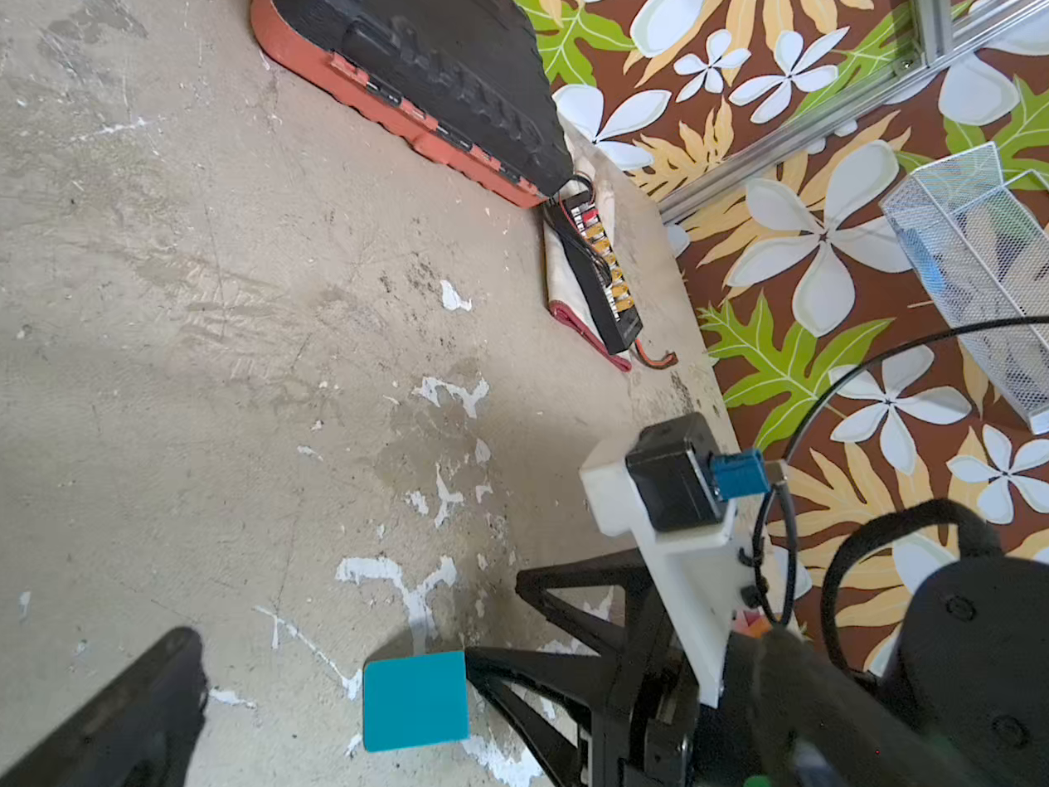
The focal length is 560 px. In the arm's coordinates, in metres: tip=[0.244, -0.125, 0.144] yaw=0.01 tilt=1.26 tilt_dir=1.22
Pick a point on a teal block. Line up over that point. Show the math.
Teal block: pixel (413, 690)
Where the gripper would land: (143, 723)
Offset right in the picture ~ 0.093 m
Offset up in the picture ~ 0.014 m
Picture right, in the arm's axes = (cos(yaw), sin(yaw)) = (cos(0.01), sin(0.01)) = (1.000, 0.010)
Picture up, in the arm's axes = (-sin(yaw), cos(yaw)) = (-0.010, 1.000)
Move = offset right * picture right + offset up * picture up = 0.093 * (1.000, 0.010) + 0.014 * (-0.010, 1.000) = (0.093, 0.015) m
New position = tip + move = (0.244, -0.125) + (0.093, 0.015) = (0.337, -0.110) m
Distance to move = sqrt(0.093**2 + 0.015**2) = 0.094 m
Lined up already (within 0.02 m)? 0.094 >= 0.02, so no
